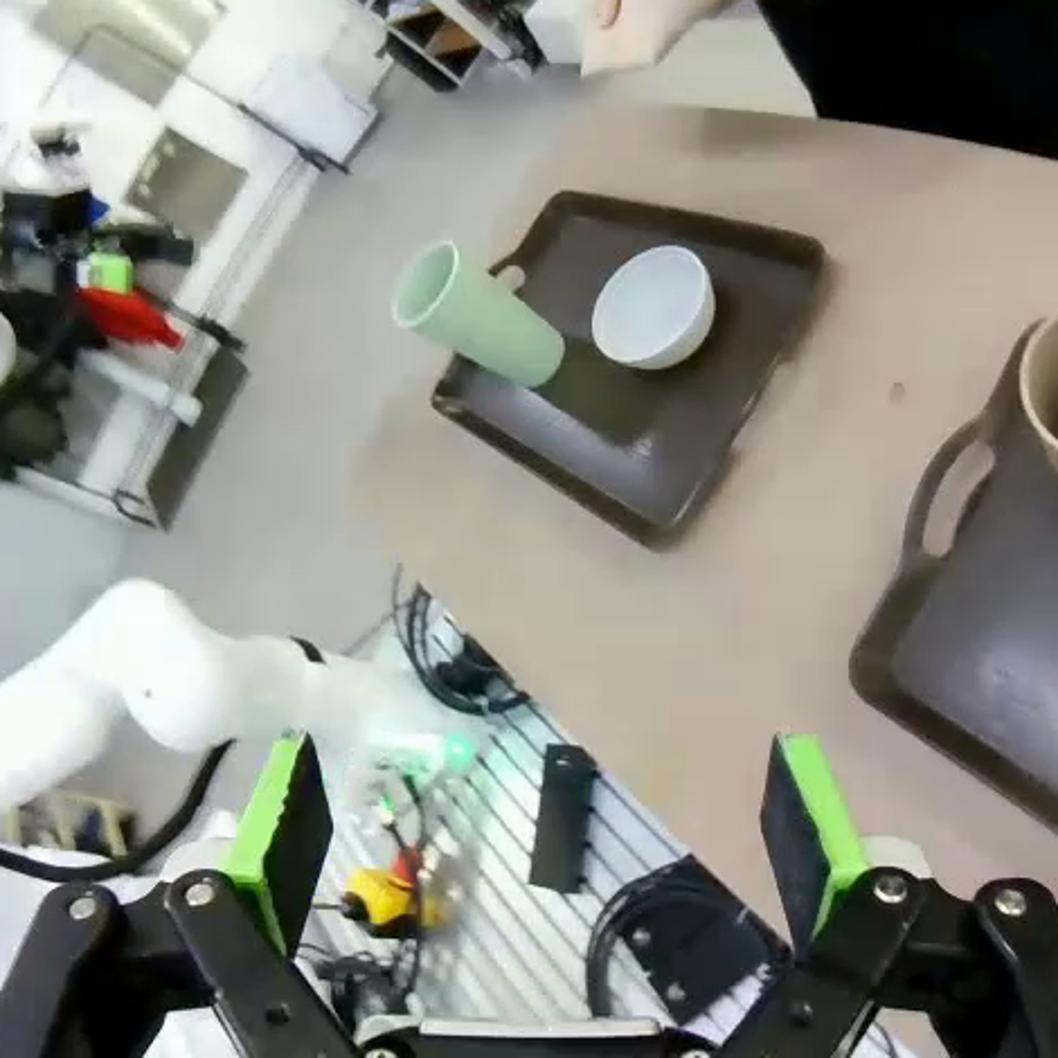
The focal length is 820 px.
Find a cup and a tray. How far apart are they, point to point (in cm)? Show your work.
Cup: at (451, 302), depth ≈ 68.2 cm
Tray: at (626, 440), depth ≈ 70.5 cm
Offset across the image ≈ 19.2 cm
Depth offset = 70.5 - 68.2 = 2.3 cm
Distance = √(offset across the image² + depth offset²) = √(19.2² + 2.3²) = 19.3 cm
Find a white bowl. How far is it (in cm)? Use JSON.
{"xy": [651, 320], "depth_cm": 68.5}
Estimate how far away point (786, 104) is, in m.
1.863
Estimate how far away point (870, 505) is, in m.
0.538
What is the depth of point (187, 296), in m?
3.638
